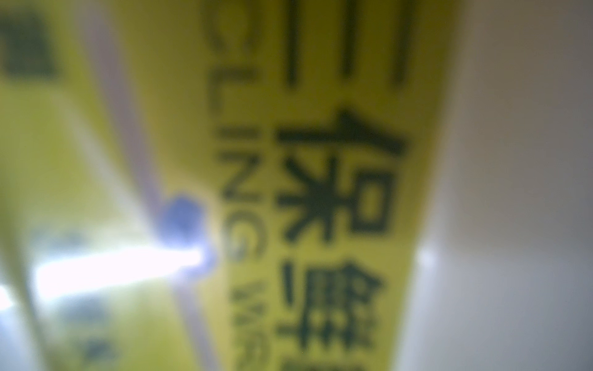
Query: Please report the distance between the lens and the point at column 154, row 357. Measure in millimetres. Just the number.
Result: 52
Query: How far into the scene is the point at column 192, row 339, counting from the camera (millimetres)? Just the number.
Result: 45
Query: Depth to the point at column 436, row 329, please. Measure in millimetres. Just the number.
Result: 49
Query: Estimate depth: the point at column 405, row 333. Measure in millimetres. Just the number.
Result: 43
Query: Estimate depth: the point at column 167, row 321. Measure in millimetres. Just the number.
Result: 43
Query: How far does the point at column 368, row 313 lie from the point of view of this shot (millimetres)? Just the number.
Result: 36
